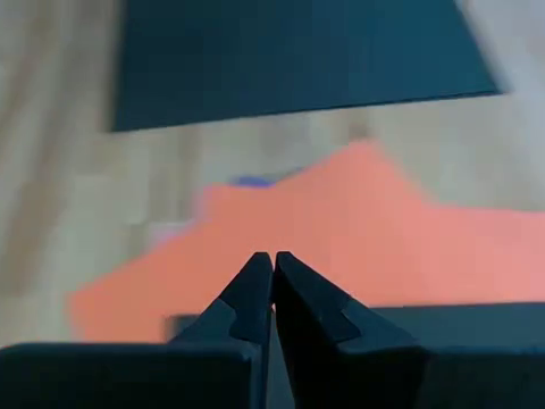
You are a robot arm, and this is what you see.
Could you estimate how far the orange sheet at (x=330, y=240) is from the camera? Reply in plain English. Estimated at 9.1 in.
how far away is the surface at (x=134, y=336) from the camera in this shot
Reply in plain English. Roughly 8.0 in.
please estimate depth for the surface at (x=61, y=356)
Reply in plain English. 1.2 in from the camera.
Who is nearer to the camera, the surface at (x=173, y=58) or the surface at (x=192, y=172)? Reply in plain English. That's the surface at (x=192, y=172).
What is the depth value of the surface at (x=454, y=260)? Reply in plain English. About 8.9 in.
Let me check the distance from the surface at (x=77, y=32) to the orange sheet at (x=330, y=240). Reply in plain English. It's about 12.1 in.
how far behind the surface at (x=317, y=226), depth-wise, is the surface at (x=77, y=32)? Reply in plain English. 3.8 in, approximately.
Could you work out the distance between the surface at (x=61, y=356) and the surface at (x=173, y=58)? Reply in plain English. 12.7 in
